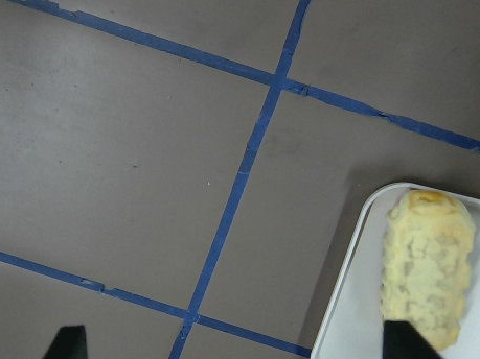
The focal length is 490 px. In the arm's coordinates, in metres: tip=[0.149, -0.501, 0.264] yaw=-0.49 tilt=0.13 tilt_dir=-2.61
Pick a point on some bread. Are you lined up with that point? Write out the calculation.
Bread: pixel (429, 237)
Going straight down, the gripper lands at: (230, 157)
Offset right in the picture ≈ 0.156 m
Offset up in the picture ≈ -0.057 m
Picture right, in the arm's axes = (cos(yaw), sin(yaw)) = (cos(-0.49), sin(-0.49)) = (0.882, -0.471)
Picture up, in the arm's axes = (-sin(yaw), cos(yaw)) = (0.471, 0.882)
Move = offset right · picture right + offset up · picture up = 0.156 · (0.882, -0.471) + (-0.057) · (0.471, 0.882) = (0.111, -0.124) m
Target = tip + move = (0.149, -0.501) + (0.111, -0.124) = (0.260, -0.625) m
Distance to move = √(0.111² + (-0.124)²) = 0.166 m
Lined up (within 0.02 m)? 0.166 ≥ 0.02, so no
